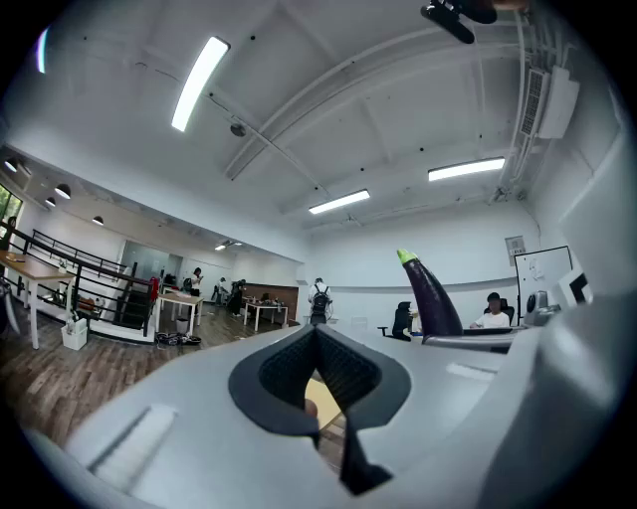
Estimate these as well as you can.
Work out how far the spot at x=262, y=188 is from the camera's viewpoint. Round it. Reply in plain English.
12 feet, roughly.
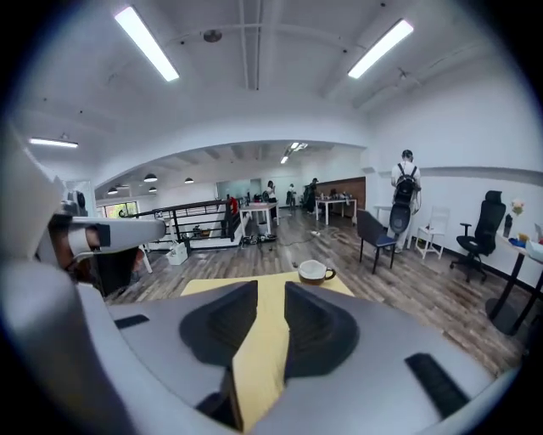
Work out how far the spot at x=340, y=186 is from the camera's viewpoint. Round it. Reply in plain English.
17 feet, roughly.
